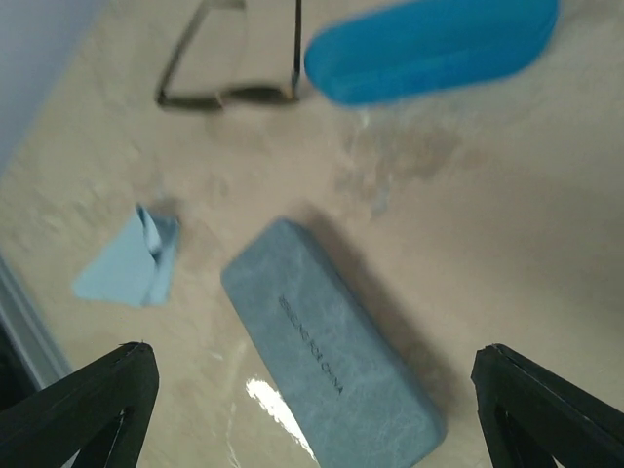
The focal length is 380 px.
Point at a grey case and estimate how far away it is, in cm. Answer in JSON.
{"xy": [363, 411], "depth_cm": 19.7}
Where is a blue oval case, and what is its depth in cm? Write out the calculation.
Location: (406, 49)
Endpoints: (306, 71), (555, 18)
Span in pixels = √((555 − 306)² + (71 − 18)²) = 255 px
Actual span ≈ 15.4 cm
Distance = focal length × actual span / span in pixels = 380 × 15.4 / 255 = 22.9 cm
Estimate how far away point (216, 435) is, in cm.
27.1
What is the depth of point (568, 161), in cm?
21.4
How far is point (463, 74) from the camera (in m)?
0.238
